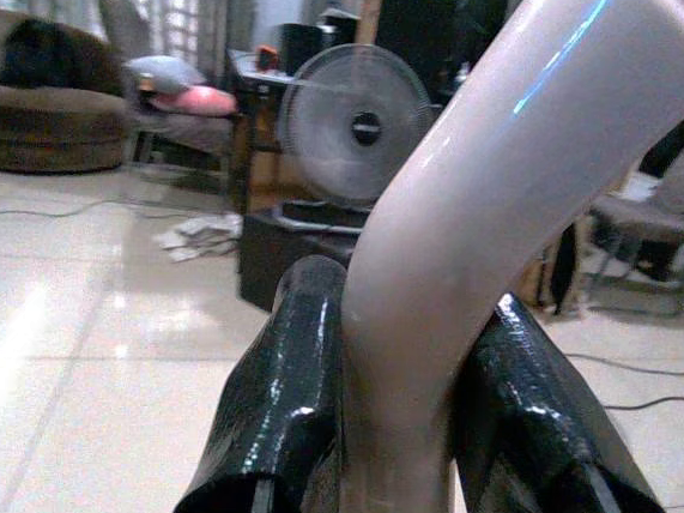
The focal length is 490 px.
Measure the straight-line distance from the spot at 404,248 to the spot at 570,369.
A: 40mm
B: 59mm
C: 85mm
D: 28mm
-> D
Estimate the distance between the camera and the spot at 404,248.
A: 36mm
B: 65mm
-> B
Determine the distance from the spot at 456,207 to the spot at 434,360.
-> 21mm
